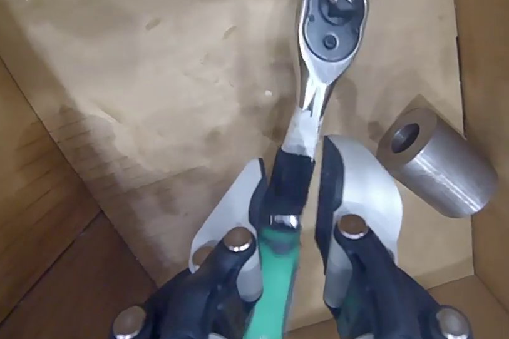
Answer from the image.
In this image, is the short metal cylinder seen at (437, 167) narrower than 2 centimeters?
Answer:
no
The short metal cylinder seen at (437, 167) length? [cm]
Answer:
6.5 centimeters
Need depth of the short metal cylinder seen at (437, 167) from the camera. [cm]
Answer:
14.9 centimeters
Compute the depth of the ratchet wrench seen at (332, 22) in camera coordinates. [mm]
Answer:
123 millimeters
